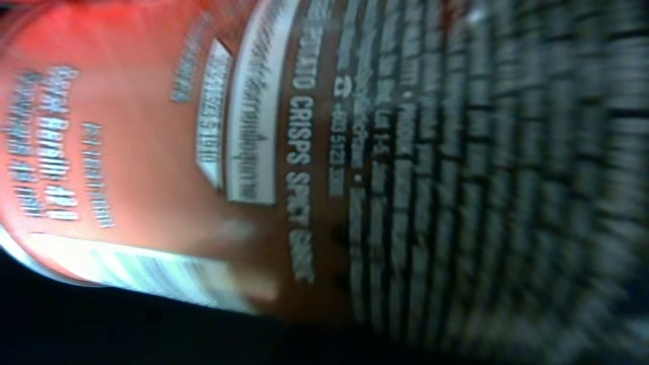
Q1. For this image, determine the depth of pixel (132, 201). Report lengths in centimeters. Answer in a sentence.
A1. The camera is 5.6 cm from pixel (132, 201).

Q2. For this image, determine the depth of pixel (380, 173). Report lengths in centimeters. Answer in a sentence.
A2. The camera is 4.7 cm from pixel (380, 173).

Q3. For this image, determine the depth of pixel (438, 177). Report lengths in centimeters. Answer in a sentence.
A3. The camera is 4.6 cm from pixel (438, 177).

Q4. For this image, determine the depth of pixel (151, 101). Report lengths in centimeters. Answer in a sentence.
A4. The camera is 5.3 cm from pixel (151, 101).

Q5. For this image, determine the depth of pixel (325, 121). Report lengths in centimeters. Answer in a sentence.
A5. The camera is 4.8 cm from pixel (325, 121).

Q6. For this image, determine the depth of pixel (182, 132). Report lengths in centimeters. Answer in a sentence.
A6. The camera is 5.2 cm from pixel (182, 132).

